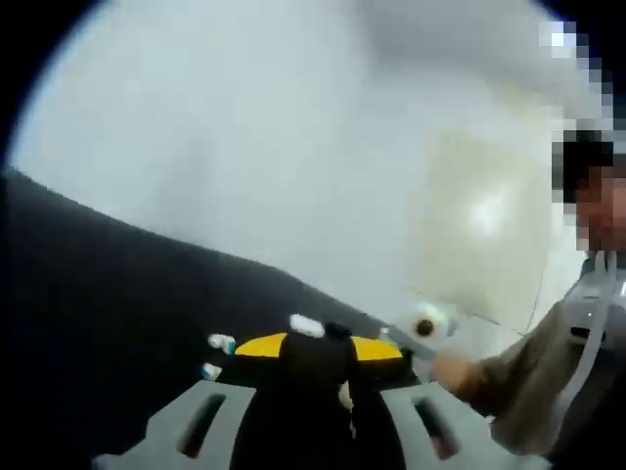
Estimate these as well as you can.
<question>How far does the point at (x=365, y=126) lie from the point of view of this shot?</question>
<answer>92.2 cm</answer>
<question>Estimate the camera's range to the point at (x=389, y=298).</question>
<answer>70.3 cm</answer>
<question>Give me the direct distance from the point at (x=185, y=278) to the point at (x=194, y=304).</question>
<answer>8.5 cm</answer>
